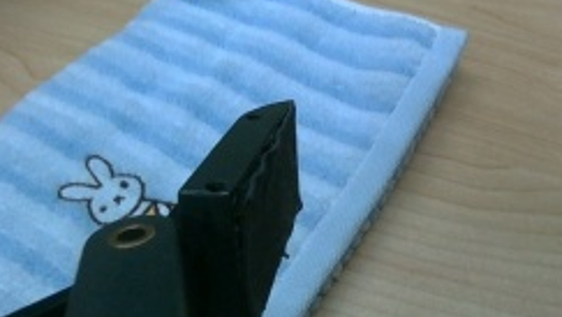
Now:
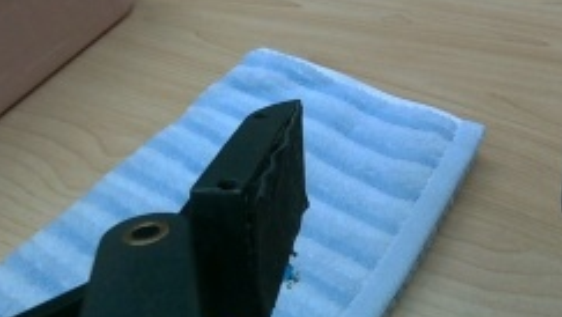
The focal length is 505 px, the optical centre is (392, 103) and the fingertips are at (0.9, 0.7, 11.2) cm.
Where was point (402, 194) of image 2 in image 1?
[375, 106]
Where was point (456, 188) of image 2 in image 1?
[436, 99]
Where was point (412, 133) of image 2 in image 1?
[386, 42]
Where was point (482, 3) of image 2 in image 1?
out of view
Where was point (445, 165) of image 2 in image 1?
[423, 74]
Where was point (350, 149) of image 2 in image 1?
[315, 62]
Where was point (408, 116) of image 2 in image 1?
[380, 25]
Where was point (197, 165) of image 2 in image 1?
[137, 82]
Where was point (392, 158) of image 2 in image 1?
[363, 69]
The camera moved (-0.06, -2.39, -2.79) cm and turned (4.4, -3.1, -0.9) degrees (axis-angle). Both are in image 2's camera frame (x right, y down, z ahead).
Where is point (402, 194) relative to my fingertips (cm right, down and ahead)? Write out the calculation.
Same point in image 1: (375, 106)
Lens distortion: small
With the camera's turn undone = (375, 106) rotated by (-4.4, 3.1, 0.9) degrees = (402, 145)
Shift in y = 145 - 194 = -49 px
Pixels from centre = 145 - 103 = 42 px
Depth = (focal length × move down - pixels from centre × move ahead) / shift = (505 × (-2.39) - 42 × (-2.79)) / (-49) = (-1206.95 - (-117.18)) / (-49) = -1089.77 / (-49) = 22.2 cm
Right of the camera = (x - centre x) × depth / focal length = (402 - 392) × 22.2 / 505 = 0.4 cm
Down from the camera = (y - centre y) × depth / focal length = (194 - 103) × 22.2 / 505 = 4.0 cm
Offset = (right, down, depth) - fingertips = (0.4, 4.0, 22.2) - (0.9, 0.7, 11.2) = (-0.5, 3.3, 11.0) cm
Would the fingertips close on that exact spot? no
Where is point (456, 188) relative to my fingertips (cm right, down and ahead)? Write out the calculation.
Same point in image 1: (436, 99)
Lens distortion: small
With the camera's turn undone = (436, 99) rotated by (-4.4, 3.1, 0.9) degrees = (464, 139)
Shift in y = 139 - 188 = -49 px
Pixels from centre = 139 - 103 = 36 px
Depth = (focal length × move down - pixels from centre × move ahead) / shift = (505 × (-2.39) - 36 × (-2.79)) / (-49) = (-1206.95 - (-100.44)) / (-49) = -1106.51 / (-49) = 22.6 cm
Right of the camera = (x - centre x) × depth / focal length = (456 - 392) × 22.6 / 505 = 2.9 cm
Down from the camera = (y - centre y) × depth / focal length = (188 - 103) × 22.6 / 505 = 3.8 cm
Offset = (right, down, depth) - fingertips = (2.9, 3.8, 22.6) - (0.9, 0.7, 11.2) = (2.0, 3.1, 11.4) cm
Would the fingertips close on that exact spot? no
